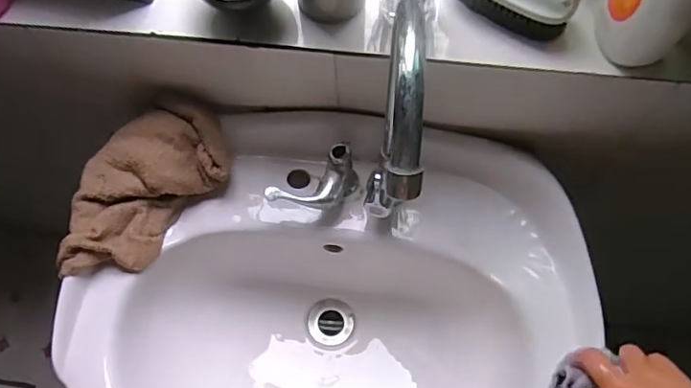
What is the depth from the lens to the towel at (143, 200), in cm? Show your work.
Edges: (214, 114), (58, 275)
Actual size parallel to the image plane ≈ 24.2 cm
Size in the image = sqrt((214 - 58)^2 + (275 - 114)^2) = 224 px
Focal length ≈ 570 px
Depth = focal length * actual size / size in the image = 570 * 24.2 / 224 = 61.6 cm
